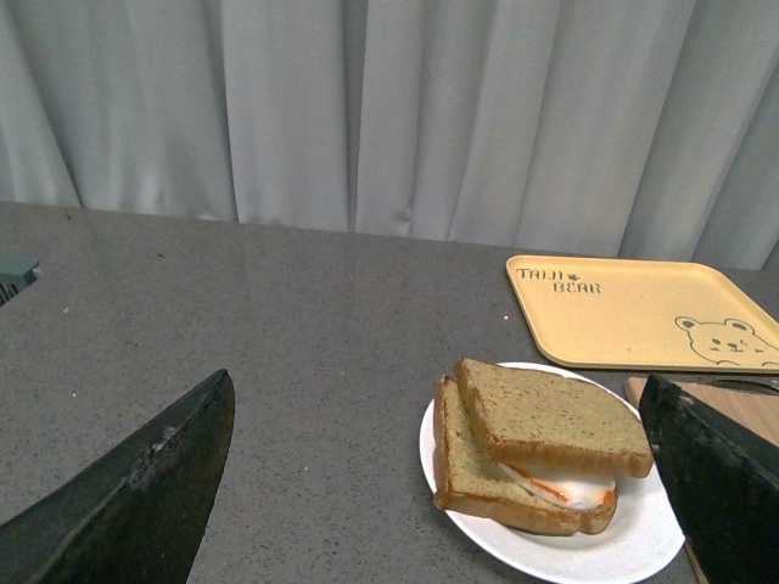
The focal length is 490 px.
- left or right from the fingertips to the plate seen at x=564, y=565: right
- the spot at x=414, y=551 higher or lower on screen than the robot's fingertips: lower
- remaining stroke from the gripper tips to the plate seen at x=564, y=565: 10.3 cm
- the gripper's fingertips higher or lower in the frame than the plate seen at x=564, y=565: higher
